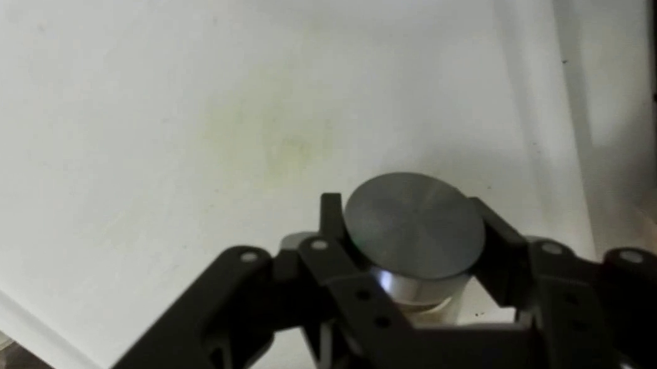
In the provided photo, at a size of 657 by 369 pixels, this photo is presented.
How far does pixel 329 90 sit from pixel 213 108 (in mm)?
46

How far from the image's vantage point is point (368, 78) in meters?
0.180

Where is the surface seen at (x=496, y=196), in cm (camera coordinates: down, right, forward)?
(0.5, 8.0, 22.1)

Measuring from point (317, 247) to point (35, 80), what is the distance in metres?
0.124

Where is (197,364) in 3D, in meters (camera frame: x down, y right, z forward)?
(0.033, -0.024, 0.084)

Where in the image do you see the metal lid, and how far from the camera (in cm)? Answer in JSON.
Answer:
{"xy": [415, 223], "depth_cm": 13.9}

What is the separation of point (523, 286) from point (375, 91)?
98mm

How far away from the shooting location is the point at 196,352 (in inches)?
3.37

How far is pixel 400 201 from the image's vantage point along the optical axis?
14.6cm

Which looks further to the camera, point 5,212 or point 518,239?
point 5,212

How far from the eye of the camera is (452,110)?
7.59 inches

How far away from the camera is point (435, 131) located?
19.7 cm

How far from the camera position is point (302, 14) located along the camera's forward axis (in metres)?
0.163

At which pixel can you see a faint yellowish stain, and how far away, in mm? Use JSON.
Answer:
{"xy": [287, 151], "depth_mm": 193}

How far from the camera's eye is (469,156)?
207 millimetres

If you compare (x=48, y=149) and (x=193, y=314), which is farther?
(x=48, y=149)

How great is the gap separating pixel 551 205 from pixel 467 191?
0.046 m

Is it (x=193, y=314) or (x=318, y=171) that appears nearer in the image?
(x=193, y=314)

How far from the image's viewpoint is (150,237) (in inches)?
8.15
